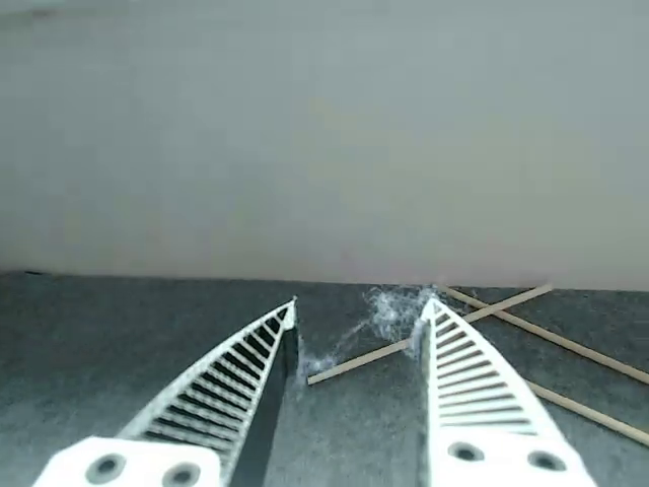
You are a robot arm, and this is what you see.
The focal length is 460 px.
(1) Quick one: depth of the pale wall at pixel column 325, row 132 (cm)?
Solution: 31.5 centimeters.
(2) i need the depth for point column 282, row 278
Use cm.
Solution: 40.7 centimeters.
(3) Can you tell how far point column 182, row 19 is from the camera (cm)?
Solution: 28.1 centimeters.
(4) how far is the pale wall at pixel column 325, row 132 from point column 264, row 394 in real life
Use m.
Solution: 0.241 meters.
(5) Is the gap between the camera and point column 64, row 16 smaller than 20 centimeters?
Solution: No.
